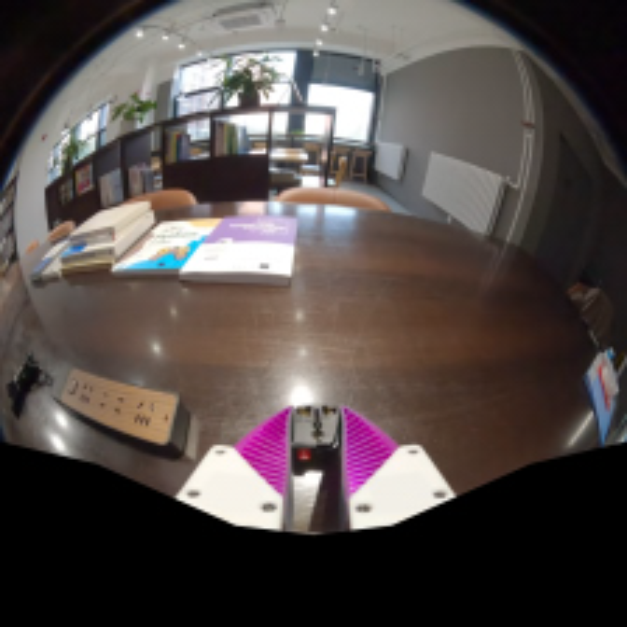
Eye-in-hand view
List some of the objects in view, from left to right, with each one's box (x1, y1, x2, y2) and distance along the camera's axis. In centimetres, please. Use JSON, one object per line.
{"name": "brown chair", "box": [123, 188, 199, 210], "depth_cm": 74.4}
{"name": "purple and white book", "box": [179, 216, 297, 286], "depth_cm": 43.1}
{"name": "brown chair", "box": [274, 188, 389, 213], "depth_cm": 79.9}
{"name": "white radiator", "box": [375, 143, 406, 179], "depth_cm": 390.8}
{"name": "white radiator", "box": [423, 151, 507, 235], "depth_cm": 199.8}

